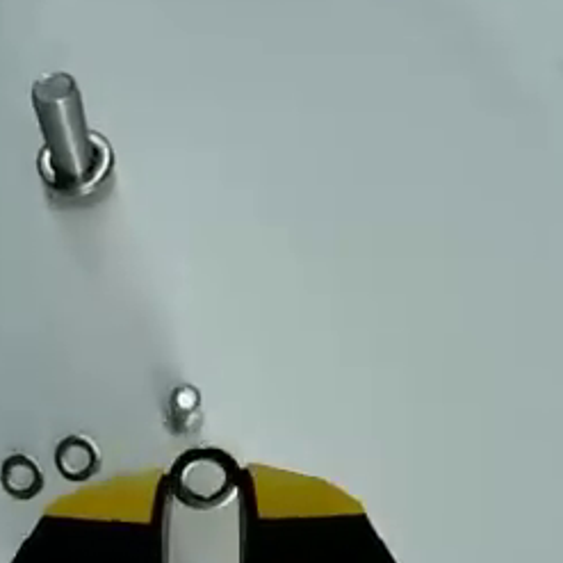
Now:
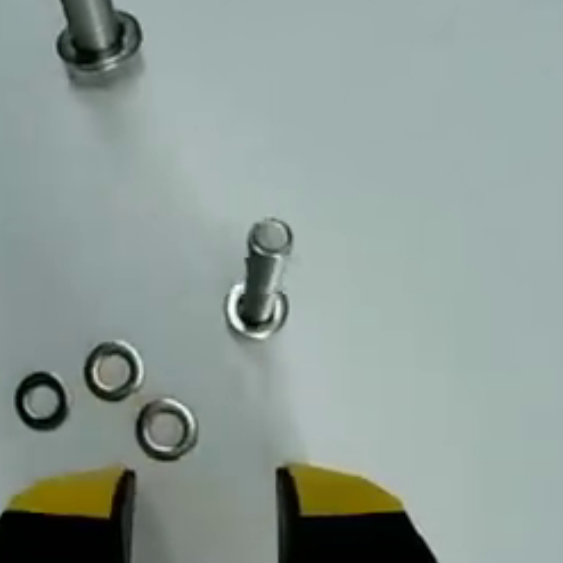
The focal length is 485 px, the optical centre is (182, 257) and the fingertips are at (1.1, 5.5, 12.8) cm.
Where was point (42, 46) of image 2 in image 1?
[21, 149]
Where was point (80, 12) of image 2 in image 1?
[60, 144]
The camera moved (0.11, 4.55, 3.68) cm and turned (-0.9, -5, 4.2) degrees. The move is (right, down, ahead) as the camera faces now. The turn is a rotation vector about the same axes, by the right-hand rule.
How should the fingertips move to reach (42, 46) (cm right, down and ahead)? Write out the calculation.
Same point in image 1: (21, 149)
Lens distortion: too large to triangulate
Depth ≈ 21.3 cm
Right of the camera ≈ -6.8 cm
Down from the camera ≈ -10.3 cm
From the fingertips = (right, down, depth) − fingertips = (-6.8, -10.3, 21.3) − (1.1, 5.5, 12.8) = (-7.9, -15.8, 8.5) cm
Would the fingertips close on that exact spot? no
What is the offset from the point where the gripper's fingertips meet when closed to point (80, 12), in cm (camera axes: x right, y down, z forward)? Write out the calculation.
Same point in image 1: (60, 144)
Lens distortion: too large to triangulate
Depth ≈ 16.5 cm
Right of the camera ≈ -3.9 cm
Down from the camera ≈ -9.3 cm
From the fingertips = (right, down, depth) − fingertips = (-3.9, -9.3, 16.5) − (1.1, 5.5, 12.8) = (-5.0, -14.8, 3.7) cm
Would the fingertips close on that exact spot? no
